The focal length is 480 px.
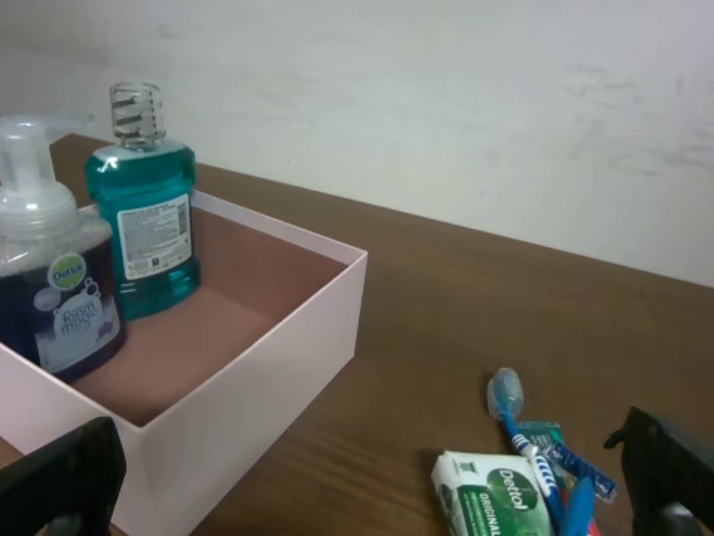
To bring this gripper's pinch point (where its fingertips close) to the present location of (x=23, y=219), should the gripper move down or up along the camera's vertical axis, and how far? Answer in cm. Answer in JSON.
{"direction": "up", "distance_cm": 6.0}

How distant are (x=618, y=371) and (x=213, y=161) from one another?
1.903ft

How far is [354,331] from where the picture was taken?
36.4 cm

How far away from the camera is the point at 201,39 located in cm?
62.7

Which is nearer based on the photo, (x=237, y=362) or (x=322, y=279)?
(x=237, y=362)

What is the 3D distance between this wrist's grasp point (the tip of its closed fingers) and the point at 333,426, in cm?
22.9

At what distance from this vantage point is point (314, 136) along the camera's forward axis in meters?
0.635

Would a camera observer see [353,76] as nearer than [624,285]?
No

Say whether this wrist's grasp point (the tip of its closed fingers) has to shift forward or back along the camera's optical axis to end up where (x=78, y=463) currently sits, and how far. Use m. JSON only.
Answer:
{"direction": "back", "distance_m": 0.019}

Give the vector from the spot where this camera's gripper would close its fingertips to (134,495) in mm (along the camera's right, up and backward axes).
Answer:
(-95, -63, -111)

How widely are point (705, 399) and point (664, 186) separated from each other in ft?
0.815

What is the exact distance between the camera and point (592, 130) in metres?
0.523

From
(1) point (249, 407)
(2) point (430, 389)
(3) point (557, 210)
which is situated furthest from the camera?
(3) point (557, 210)

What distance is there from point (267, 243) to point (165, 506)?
0.674ft

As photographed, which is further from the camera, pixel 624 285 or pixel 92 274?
pixel 624 285

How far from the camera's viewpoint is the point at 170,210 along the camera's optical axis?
1.168ft

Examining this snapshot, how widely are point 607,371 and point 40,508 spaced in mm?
417

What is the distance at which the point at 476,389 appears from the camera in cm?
35.9

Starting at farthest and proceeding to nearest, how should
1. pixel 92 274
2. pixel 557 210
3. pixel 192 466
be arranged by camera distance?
pixel 557 210
pixel 92 274
pixel 192 466

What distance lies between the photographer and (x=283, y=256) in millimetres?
375

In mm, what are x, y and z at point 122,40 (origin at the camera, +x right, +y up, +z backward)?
(-328, 317, -667)

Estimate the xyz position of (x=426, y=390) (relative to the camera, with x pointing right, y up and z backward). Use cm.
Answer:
(5.0, -8.9, -35.1)

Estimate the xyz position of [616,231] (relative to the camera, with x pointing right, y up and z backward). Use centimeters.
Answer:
(30.3, 4.3, -56.3)

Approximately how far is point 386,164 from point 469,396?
0.354 m

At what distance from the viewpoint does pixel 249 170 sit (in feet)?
2.275

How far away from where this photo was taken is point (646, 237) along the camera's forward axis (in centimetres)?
55.5

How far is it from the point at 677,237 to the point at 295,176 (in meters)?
0.477
